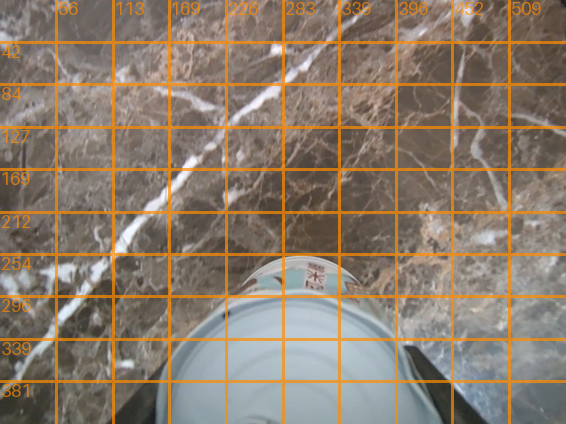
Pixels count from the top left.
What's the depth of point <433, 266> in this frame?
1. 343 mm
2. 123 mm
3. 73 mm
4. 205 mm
2. 123 mm

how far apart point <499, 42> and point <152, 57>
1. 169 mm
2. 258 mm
1. 169 mm

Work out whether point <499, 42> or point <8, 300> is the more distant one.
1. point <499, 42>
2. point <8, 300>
2. point <8, 300>

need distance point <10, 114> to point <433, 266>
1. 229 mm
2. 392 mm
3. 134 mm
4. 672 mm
1. 229 mm

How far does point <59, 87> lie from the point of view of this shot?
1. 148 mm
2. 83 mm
1. 148 mm

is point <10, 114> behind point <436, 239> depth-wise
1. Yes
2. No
1. Yes

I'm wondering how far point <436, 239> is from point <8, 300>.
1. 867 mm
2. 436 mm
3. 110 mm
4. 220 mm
4. 220 mm

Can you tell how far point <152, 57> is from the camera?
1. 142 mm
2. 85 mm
1. 142 mm

